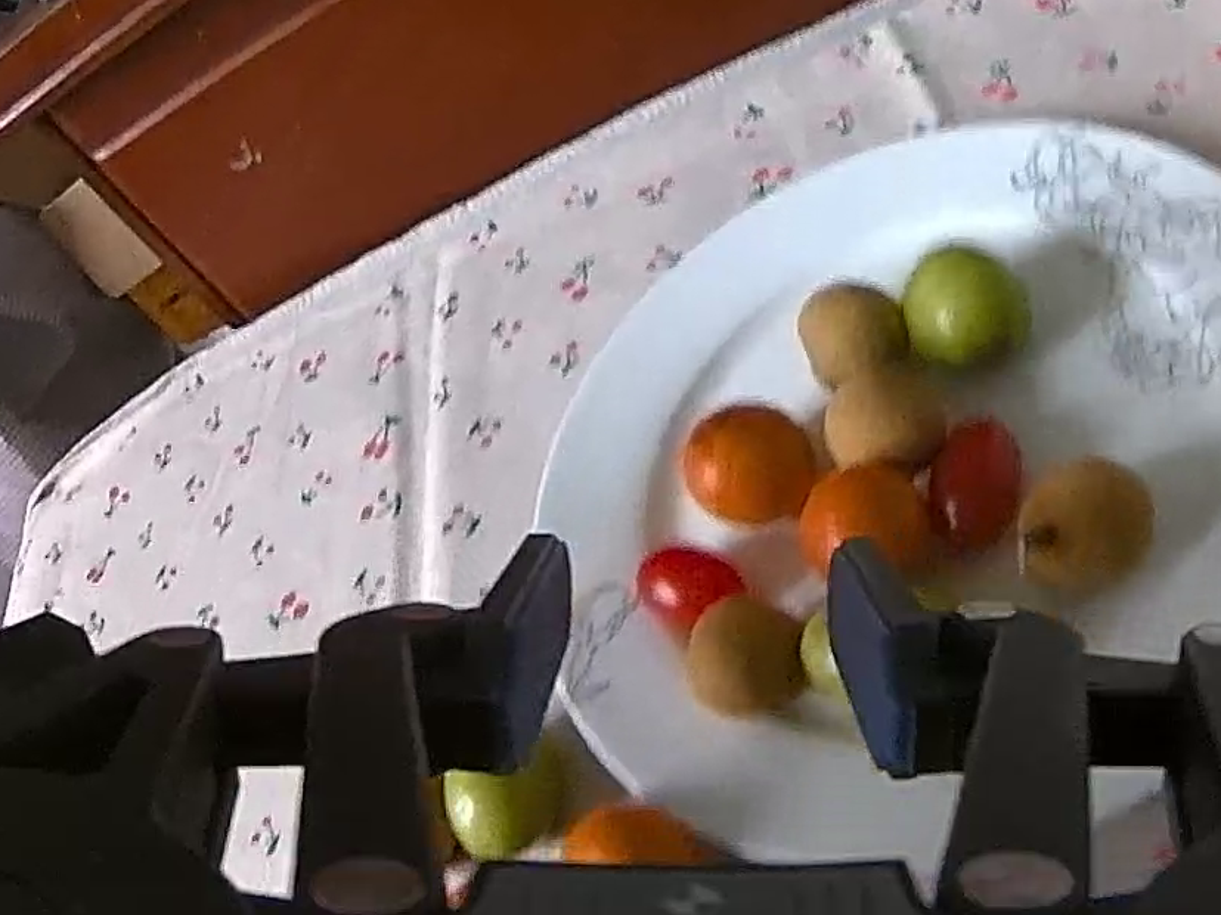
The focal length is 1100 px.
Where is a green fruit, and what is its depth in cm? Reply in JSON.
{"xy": [963, 301], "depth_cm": 25.4}
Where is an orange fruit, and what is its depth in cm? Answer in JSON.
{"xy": [749, 461], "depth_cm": 25.4}
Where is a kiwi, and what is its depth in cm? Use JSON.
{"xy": [741, 648], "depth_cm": 22.2}
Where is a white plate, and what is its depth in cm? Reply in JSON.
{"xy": [1192, 347], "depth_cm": 24.0}
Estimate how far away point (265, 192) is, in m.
0.418
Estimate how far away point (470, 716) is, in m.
0.094
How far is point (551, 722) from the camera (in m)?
0.260
